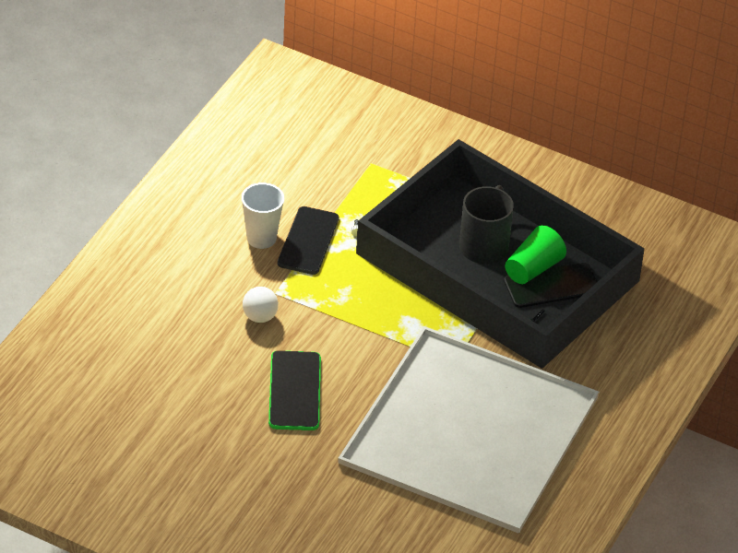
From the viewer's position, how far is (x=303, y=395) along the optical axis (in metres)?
4.86

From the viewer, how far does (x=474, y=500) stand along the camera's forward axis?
15.520 feet

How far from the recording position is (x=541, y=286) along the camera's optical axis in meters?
5.04

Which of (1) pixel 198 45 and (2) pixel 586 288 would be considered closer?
(2) pixel 586 288

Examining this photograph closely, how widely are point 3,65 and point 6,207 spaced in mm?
409

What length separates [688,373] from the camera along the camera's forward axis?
4941 mm

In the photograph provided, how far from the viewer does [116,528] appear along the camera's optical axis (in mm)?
4665

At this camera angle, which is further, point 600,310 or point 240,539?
point 600,310

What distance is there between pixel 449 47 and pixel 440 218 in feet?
1.25

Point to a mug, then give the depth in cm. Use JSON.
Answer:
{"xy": [486, 224], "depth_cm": 502.0}

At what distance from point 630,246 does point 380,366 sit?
455mm

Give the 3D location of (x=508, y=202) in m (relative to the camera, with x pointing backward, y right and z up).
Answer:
(-5.063, 0.225, 0.120)

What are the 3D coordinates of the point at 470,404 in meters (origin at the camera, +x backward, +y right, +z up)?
(-4.867, 0.158, -0.198)

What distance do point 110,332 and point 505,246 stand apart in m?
0.66

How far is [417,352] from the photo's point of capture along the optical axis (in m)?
4.94

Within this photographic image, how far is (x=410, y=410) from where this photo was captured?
4852 millimetres

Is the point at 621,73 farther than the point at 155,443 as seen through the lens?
Yes

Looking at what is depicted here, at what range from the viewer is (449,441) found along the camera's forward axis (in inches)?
189.38
